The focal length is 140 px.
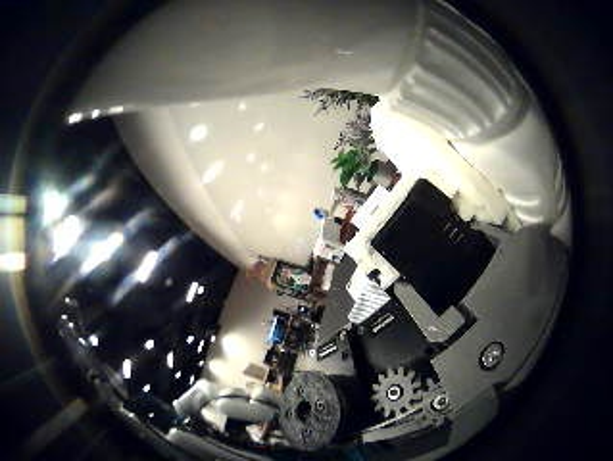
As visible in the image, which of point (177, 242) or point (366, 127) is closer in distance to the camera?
point (366, 127)

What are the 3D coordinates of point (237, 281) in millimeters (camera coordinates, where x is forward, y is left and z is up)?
(5731, 2951, -2188)

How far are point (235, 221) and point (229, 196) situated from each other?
18.64 inches

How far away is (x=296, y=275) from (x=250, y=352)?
5156mm

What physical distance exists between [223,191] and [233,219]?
50.9 centimetres

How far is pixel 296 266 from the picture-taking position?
2.472 meters

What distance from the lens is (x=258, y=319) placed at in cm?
493.3

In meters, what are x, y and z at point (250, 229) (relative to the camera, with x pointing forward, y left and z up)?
(1.832, 0.723, 0.011)

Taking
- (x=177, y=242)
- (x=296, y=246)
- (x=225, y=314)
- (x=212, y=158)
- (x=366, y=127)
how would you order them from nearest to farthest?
(x=366, y=127)
(x=212, y=158)
(x=296, y=246)
(x=177, y=242)
(x=225, y=314)

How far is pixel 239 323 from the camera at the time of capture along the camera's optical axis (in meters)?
4.784

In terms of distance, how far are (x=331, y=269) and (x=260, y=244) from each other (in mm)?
1159

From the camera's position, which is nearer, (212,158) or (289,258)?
(212,158)

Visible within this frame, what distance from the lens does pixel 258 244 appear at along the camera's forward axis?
7.061 ft

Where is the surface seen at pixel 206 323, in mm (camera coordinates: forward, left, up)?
(4152, 3683, -3468)

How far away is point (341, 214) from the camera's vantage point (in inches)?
43.10

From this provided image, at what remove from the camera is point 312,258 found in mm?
1938

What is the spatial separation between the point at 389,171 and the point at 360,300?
0.419 meters

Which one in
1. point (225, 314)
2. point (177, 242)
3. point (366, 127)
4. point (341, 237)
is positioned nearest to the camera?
point (366, 127)

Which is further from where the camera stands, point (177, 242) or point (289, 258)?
point (177, 242)

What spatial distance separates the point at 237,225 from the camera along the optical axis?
73.32 inches

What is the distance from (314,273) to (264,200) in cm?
99.2

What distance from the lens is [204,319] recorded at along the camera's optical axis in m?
4.062

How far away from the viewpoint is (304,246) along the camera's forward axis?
1795 millimetres
